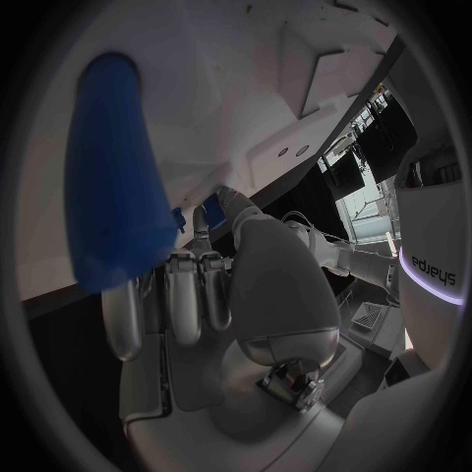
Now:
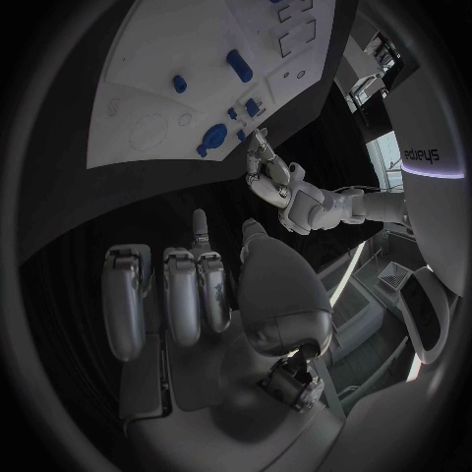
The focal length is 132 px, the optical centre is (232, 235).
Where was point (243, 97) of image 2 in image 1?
[197, 193]
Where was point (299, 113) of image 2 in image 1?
[279, 188]
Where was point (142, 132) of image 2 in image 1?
out of view
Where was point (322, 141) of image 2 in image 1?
[292, 202]
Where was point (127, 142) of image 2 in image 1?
out of view
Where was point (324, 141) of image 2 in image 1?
[295, 202]
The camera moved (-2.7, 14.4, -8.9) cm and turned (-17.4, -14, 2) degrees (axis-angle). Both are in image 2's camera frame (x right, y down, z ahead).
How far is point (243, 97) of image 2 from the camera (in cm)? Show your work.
In image 1: (197, 193)
Lens distortion: too large to triangulate
Depth by eye ~ 19.7 cm
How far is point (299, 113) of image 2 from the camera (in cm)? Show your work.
In image 1: (279, 188)
Lens distortion: too large to triangulate
Depth by eye ~ 39.5 cm
